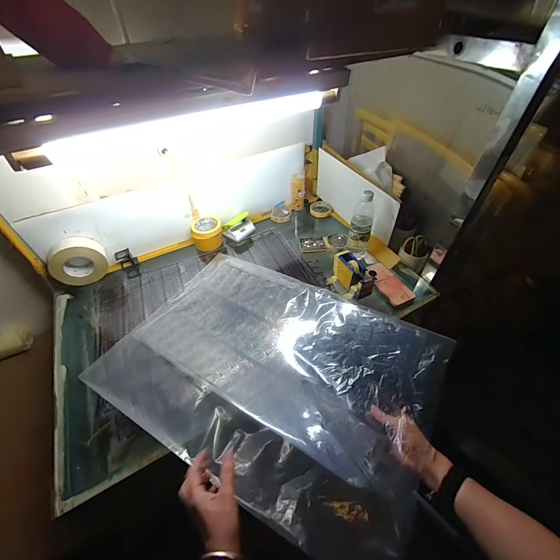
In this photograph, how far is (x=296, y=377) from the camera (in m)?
0.587

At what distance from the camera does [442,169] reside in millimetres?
820

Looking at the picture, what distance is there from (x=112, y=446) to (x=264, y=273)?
1.982ft

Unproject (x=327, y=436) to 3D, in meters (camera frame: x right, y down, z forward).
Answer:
(0.078, 0.255, 0.456)

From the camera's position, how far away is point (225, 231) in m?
1.015

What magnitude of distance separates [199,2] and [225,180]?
0.504 metres

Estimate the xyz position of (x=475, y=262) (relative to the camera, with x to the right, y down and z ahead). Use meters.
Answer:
(0.542, -0.050, 0.774)

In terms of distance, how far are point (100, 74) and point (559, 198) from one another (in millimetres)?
1354

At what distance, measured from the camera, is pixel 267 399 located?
0.537m

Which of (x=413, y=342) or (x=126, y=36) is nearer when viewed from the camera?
(x=413, y=342)

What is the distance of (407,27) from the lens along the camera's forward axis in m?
0.498

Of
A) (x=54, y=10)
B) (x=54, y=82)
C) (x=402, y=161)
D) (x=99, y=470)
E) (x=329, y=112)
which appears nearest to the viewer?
(x=54, y=10)

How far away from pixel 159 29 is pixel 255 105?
31.7cm

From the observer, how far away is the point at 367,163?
0.996m

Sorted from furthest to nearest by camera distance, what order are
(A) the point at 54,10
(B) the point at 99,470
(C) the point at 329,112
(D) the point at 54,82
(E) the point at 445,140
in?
(C) the point at 329,112
(E) the point at 445,140
(B) the point at 99,470
(D) the point at 54,82
(A) the point at 54,10

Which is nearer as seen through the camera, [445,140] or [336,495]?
[336,495]

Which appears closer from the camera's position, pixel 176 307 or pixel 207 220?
pixel 176 307

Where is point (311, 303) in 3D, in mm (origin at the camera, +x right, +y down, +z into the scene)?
(77, 59, 688)

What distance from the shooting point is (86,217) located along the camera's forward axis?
0.828 metres

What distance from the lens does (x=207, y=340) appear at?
701 mm

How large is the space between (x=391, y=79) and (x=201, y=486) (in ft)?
3.686

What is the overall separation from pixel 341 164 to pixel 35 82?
0.805 metres

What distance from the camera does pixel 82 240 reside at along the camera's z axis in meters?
0.851
